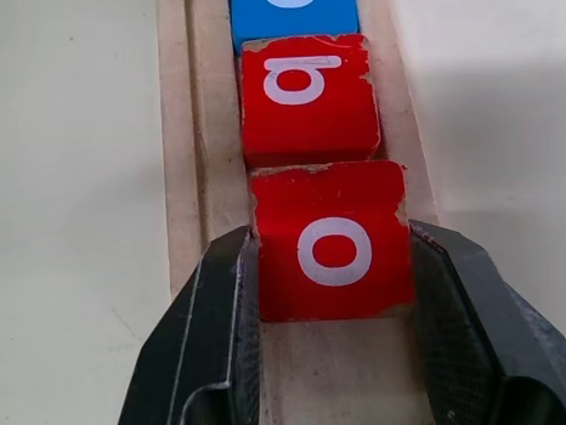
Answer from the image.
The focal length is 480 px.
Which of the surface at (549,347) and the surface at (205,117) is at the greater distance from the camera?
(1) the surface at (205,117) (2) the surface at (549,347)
1
